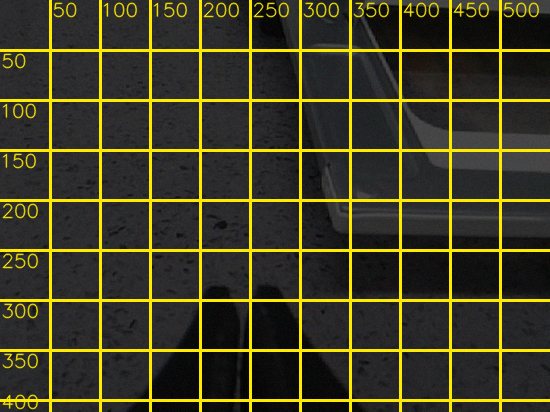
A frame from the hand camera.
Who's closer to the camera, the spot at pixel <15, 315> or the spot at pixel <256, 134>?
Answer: spot at pixel <15, 315>
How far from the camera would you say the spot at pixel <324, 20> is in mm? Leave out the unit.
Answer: 236
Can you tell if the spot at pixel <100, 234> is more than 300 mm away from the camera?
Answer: Nope.
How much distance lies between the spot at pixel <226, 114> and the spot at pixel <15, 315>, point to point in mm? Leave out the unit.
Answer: 115
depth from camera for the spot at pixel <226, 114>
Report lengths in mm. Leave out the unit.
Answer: 253
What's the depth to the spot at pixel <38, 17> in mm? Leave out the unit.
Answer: 306
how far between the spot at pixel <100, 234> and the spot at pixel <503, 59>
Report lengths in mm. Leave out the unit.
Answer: 212
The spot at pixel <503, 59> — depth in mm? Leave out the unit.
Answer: 310
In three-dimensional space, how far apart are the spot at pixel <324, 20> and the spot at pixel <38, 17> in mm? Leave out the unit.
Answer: 153
